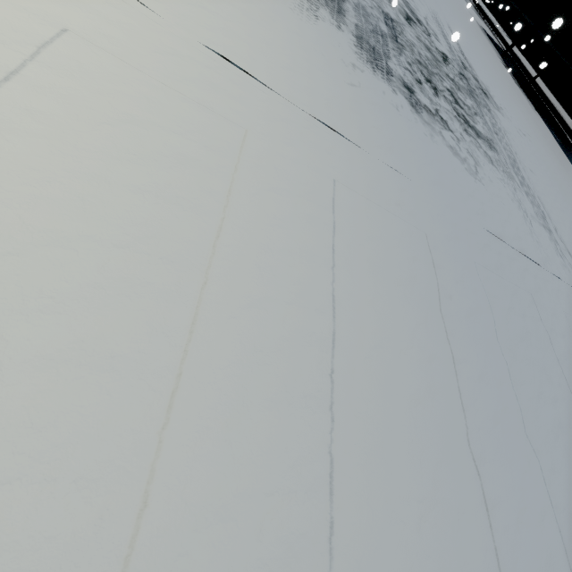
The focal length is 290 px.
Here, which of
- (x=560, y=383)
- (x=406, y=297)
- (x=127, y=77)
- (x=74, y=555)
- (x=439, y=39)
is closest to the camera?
(x=74, y=555)

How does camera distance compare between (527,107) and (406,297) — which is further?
(527,107)

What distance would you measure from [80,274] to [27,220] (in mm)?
217

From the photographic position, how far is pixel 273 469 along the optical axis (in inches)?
35.0

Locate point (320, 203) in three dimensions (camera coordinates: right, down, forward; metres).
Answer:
(0.19, -0.46, 1.58)

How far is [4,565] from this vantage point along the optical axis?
1.87 feet

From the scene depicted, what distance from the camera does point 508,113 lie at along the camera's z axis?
22.2ft

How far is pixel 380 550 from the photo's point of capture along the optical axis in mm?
946

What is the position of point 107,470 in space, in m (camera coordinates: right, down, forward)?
(-0.44, 0.45, 0.70)

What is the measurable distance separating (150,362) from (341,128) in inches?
79.5

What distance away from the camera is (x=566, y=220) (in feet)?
15.9

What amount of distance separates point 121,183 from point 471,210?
2936 millimetres

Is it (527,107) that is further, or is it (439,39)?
(527,107)

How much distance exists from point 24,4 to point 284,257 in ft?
4.79

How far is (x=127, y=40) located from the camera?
1367 mm

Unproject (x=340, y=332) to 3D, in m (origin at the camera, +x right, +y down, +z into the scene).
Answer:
(0.24, 0.20, 1.24)

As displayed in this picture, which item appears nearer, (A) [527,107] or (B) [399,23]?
(B) [399,23]

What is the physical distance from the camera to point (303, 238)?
138 centimetres

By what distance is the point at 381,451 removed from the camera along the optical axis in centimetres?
111

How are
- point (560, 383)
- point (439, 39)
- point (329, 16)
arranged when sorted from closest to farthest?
point (560, 383)
point (329, 16)
point (439, 39)

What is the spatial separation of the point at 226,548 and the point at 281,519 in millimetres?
168

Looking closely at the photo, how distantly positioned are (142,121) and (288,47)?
163 cm

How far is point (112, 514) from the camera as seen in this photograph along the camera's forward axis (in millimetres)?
671
